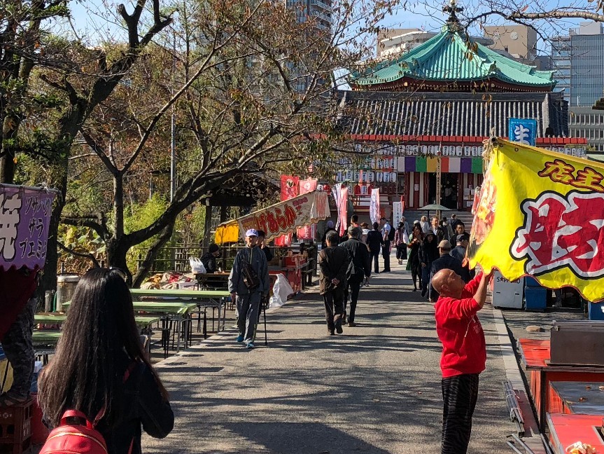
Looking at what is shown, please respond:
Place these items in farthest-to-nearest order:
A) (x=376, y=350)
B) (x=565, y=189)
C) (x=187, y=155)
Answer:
(x=187, y=155), (x=376, y=350), (x=565, y=189)

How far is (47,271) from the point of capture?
680 inches

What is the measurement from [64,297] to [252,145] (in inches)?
187

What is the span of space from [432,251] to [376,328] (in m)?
5.45

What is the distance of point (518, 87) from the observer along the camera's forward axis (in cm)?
4372

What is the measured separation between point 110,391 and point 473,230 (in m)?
3.32

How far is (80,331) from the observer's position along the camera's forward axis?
3.84m

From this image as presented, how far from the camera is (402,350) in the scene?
14936 mm

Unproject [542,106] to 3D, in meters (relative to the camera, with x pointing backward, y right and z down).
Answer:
(-42.88, 10.74, -5.33)

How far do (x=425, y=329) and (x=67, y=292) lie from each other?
6.44m

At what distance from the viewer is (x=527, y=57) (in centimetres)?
5062

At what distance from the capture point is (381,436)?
9536 mm

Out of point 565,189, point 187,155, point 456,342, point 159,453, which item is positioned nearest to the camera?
point 565,189

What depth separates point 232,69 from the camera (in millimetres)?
20209

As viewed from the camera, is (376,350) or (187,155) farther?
(187,155)

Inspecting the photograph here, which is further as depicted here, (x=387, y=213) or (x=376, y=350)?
(x=387, y=213)

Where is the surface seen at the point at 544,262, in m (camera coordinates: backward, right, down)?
(-5.58, 1.39, 0.21)

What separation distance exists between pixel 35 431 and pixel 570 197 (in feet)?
18.6

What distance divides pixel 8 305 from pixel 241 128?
10523 millimetres

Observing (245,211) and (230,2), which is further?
(245,211)

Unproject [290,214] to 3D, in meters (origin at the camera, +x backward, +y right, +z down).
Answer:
(-18.79, -0.20, -0.25)

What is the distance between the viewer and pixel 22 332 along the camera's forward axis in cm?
943

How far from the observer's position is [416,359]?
1413 centimetres
